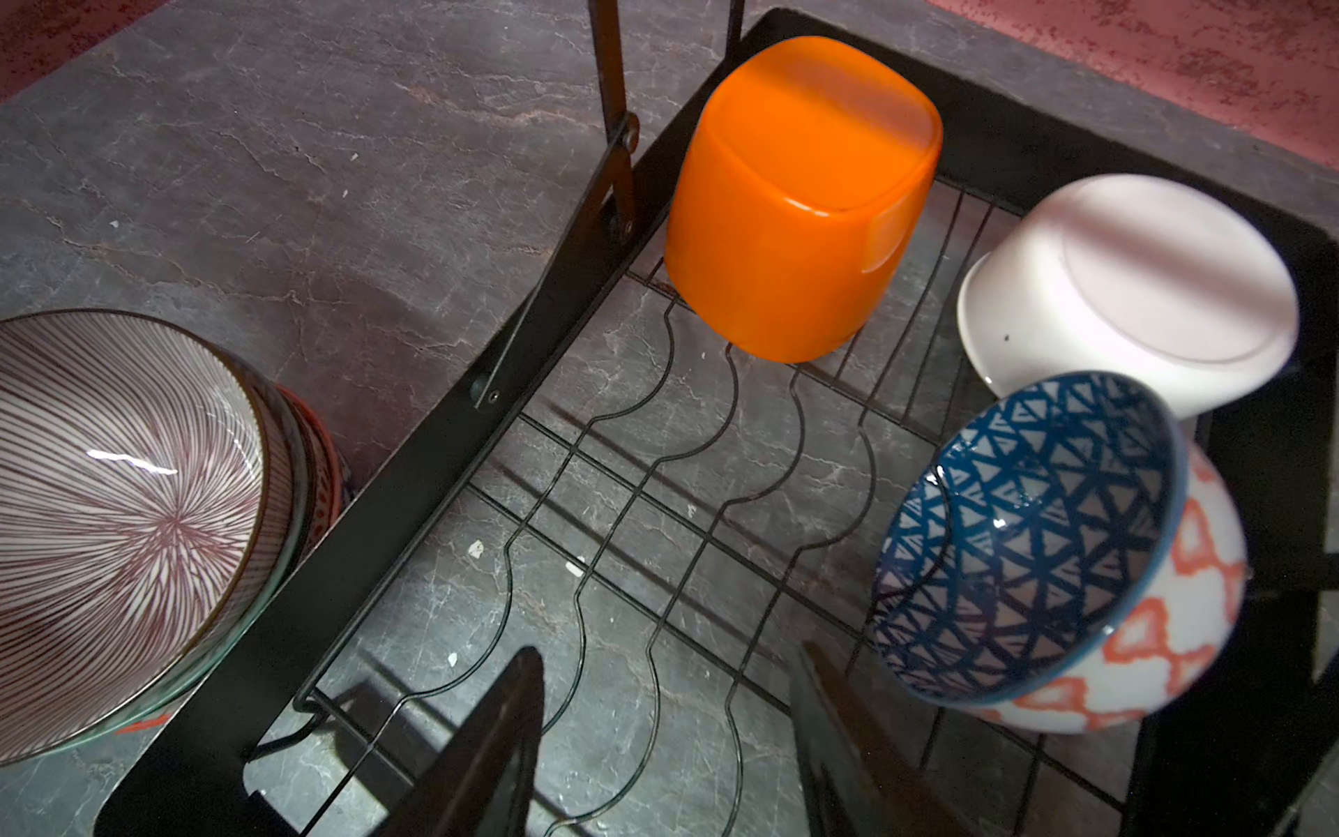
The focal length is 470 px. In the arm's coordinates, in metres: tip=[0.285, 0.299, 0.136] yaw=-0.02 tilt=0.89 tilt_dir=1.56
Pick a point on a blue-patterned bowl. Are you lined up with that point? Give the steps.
Blue-patterned bowl: at (1006, 594)
Spot straight below the gripper: (667, 658)
Offset right in the image ~ 0.139 m
Offset up in the image ~ 0.024 m
Image right, in the arm's axes = (cos(yaw), sin(yaw)) = (cos(-0.02), sin(-0.02)) = (1.000, -0.020)
Image up, in the arm's axes = (-sin(yaw), cos(yaw)) = (0.020, 1.000)
Move = offset right * image right + offset up * image up = 0.139 * (1.000, -0.020) + 0.024 * (0.020, 1.000) = (0.139, 0.021) m
Goal = tip + move = (0.285, 0.299) + (0.139, 0.021) = (0.424, 0.320) m
Distance to move = sqrt(0.139**2 + 0.021**2) = 0.141 m
Lined up (within 0.02 m)? 0.141 >= 0.02, so no
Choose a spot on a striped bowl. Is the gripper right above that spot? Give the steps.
Striped bowl: at (146, 472)
Spot straight below the gripper: (667, 658)
Offset right in the image ~ -0.189 m
Offset up in the image ~ 0.056 m
Image right, in the arm's axes = (cos(yaw), sin(yaw)) = (cos(-0.02), sin(-0.02)) = (1.000, -0.020)
Image up, in the arm's axes = (-sin(yaw), cos(yaw)) = (0.020, 1.000)
Move = offset right * image right + offset up * image up = -0.189 * (1.000, -0.020) + 0.056 * (0.020, 1.000) = (-0.188, 0.060) m
Goal = tip + move = (0.285, 0.299) + (-0.188, 0.060) = (0.097, 0.359) m
Distance to move = sqrt((-0.188)**2 + 0.060**2) = 0.197 m
Lined up (within 0.02 m)? 0.197 >= 0.02, so no
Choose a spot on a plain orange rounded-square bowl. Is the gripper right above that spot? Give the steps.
Plain orange rounded-square bowl: at (811, 161)
Spot straight below the gripper: (667, 658)
Offset right in the image ~ 0.052 m
Offset up in the image ~ 0.155 m
Image right, in the arm's axes = (cos(yaw), sin(yaw)) = (cos(-0.02), sin(-0.02)) = (1.000, -0.020)
Image up, in the arm's axes = (-sin(yaw), cos(yaw)) = (0.020, 1.000)
Move = offset right * image right + offset up * image up = 0.052 * (1.000, -0.020) + 0.155 * (0.020, 1.000) = (0.055, 0.154) m
Goal = tip + move = (0.285, 0.299) + (0.055, 0.154) = (0.340, 0.453) m
Distance to move = sqrt(0.055**2 + 0.154**2) = 0.164 m
Lined up (within 0.02 m)? 0.164 >= 0.02, so no
